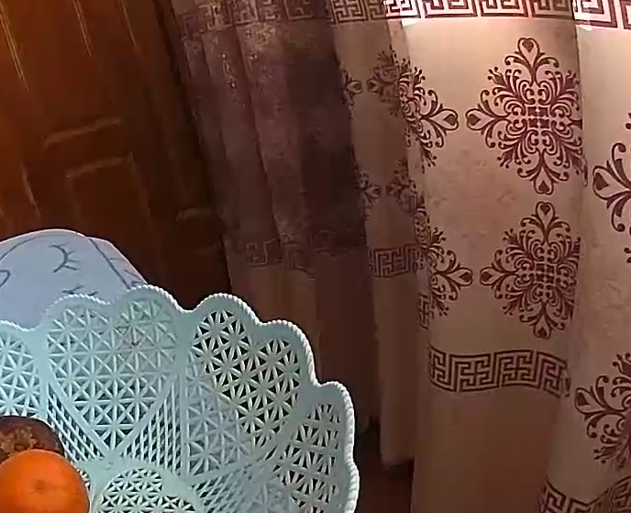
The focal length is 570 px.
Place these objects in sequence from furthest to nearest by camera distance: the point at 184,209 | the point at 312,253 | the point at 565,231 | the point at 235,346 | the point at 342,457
the point at 184,209 → the point at 312,253 → the point at 565,231 → the point at 235,346 → the point at 342,457

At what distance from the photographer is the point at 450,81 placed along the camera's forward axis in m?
0.496

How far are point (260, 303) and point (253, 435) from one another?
2.629ft

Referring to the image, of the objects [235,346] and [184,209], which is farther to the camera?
[184,209]

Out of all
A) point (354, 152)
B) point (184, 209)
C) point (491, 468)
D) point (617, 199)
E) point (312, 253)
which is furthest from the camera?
point (184, 209)

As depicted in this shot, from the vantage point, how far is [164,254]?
130.8 centimetres

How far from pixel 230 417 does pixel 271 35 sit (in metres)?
0.685

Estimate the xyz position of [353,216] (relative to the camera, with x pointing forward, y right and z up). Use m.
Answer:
(0.923, 0.063, 0.067)

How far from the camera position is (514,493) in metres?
0.663

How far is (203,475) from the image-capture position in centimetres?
21.1

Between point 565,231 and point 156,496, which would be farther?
point 565,231

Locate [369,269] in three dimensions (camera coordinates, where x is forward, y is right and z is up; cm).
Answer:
(95.9, 9.1, -1.9)

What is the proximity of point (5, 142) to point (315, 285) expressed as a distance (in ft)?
2.532

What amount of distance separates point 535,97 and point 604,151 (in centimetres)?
20.4

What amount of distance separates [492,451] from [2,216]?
44.29 inches

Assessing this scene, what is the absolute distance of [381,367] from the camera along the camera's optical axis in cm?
94.3

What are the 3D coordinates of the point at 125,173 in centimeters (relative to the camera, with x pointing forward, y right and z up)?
(122.9, -42.0, 19.9)

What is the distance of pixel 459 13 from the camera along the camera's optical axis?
46.9 cm

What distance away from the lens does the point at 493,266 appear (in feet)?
1.854

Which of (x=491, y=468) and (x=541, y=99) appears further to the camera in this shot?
(x=491, y=468)

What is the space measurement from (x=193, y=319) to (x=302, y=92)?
2.148 feet

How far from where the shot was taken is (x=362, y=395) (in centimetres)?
102.3

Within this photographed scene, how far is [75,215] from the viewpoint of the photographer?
1221 millimetres
